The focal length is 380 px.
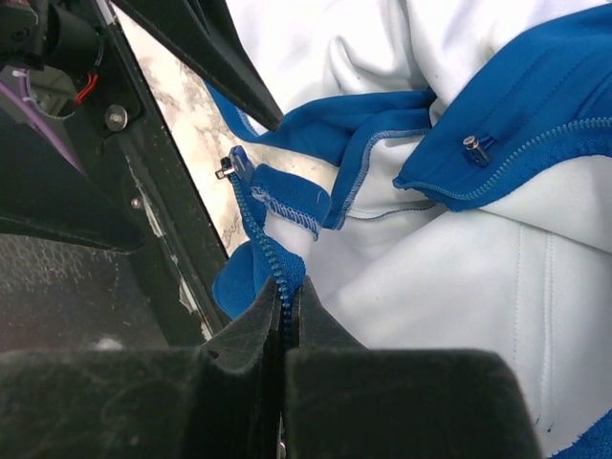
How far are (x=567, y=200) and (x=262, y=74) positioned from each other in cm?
29.4

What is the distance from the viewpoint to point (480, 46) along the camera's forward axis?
0.251 metres

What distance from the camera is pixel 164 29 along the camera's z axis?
91mm

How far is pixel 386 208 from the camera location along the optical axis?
0.360 metres

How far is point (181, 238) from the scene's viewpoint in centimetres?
43.9

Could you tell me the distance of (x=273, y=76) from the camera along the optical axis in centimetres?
37.5

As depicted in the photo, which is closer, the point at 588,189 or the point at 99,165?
the point at 588,189

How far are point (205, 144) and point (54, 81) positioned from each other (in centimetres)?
21.9

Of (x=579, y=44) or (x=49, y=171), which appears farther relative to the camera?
(x=579, y=44)

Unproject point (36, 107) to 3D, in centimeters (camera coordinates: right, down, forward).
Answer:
(-34.3, -15.7, 46.7)

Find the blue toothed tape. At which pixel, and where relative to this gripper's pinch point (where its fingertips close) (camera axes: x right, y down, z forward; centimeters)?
(259,225), offset (-1.2, -2.2, -1.3)

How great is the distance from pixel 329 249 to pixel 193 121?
8.14 inches

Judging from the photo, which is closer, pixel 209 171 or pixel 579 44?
pixel 579 44

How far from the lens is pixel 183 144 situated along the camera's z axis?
423 millimetres

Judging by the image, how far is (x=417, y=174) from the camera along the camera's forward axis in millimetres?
282

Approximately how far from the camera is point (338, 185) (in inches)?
13.73

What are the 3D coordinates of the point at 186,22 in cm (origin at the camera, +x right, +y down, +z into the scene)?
(-3.0, -5.2, 9.2)

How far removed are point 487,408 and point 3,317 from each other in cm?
68.8
